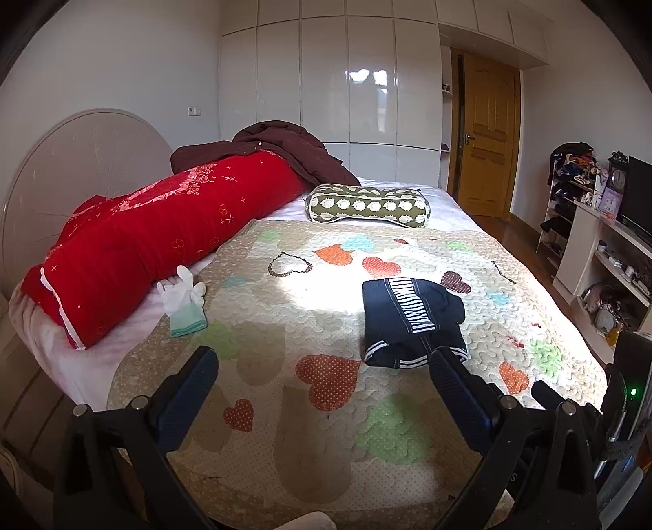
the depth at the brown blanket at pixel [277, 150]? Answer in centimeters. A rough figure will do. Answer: 92 cm
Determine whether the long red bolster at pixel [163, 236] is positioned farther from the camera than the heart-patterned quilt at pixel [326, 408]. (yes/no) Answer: yes
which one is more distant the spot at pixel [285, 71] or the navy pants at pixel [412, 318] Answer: the spot at pixel [285, 71]
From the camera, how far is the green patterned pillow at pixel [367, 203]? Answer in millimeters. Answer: 790 mm
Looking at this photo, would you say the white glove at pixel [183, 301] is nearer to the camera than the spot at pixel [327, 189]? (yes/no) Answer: yes
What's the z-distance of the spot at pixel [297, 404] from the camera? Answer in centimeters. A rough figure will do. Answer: 27 cm
